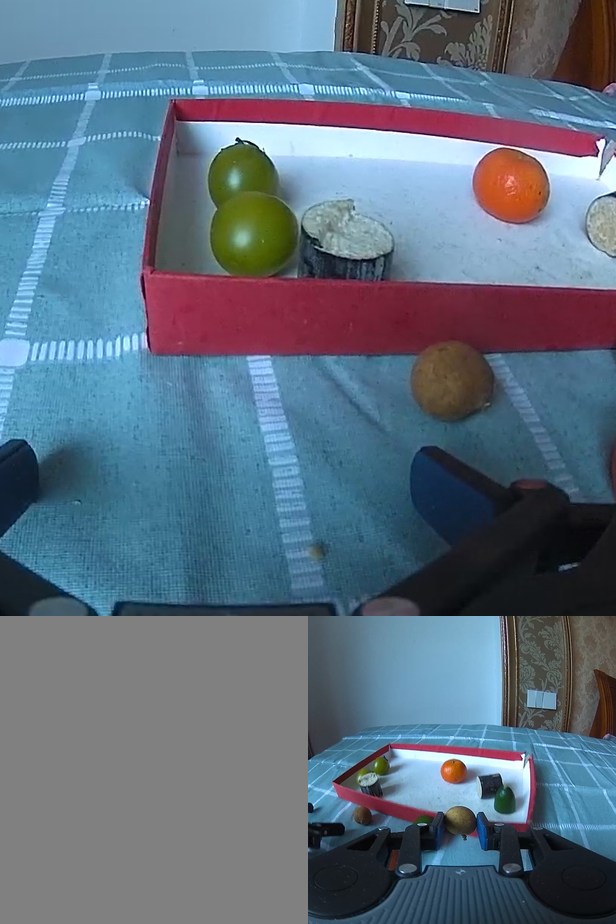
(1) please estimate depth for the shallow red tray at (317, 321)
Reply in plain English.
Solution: In camera coordinates, the shallow red tray at (317, 321) has a depth of 183 mm.
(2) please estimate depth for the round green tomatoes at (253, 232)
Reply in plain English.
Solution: In camera coordinates, the round green tomatoes at (253, 232) has a depth of 206 mm.
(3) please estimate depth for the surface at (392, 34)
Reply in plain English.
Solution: In camera coordinates, the surface at (392, 34) has a depth of 841 mm.
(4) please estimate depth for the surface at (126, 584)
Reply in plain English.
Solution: In camera coordinates, the surface at (126, 584) has a depth of 120 mm.
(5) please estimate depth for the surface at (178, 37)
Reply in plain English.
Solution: In camera coordinates, the surface at (178, 37) has a depth of 763 mm.
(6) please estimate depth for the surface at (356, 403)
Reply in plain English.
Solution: In camera coordinates, the surface at (356, 403) has a depth of 182 mm.
